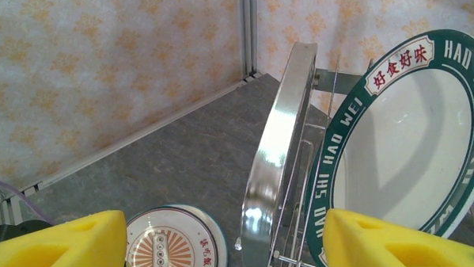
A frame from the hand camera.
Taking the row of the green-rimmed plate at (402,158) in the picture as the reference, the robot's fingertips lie below it.
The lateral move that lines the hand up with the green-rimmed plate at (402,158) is 11.7 centimeters right.
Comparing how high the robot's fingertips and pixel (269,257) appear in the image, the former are higher.
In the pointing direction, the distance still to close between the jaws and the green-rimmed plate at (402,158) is 9.8 centimeters.
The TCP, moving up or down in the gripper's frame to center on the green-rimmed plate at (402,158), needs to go 4.6 centimeters down.
